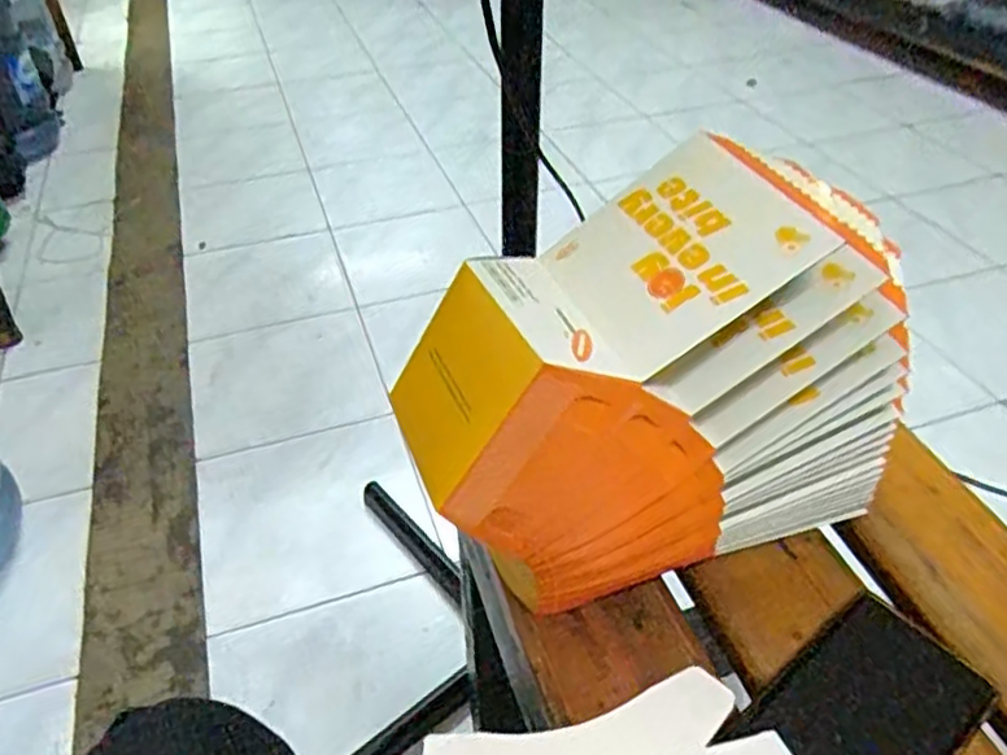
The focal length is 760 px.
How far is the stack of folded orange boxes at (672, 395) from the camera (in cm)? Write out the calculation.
Opposite edges: (436, 511), (900, 257)
Physical size ≈ 28.0 cm
Size in pixels = sqrt((900 - 436)^2 + (511 - 257)^2) = 529 px
Depth = focal length * physical size / size in pixels = 760 * 28.0 / 529 = 40.2 cm
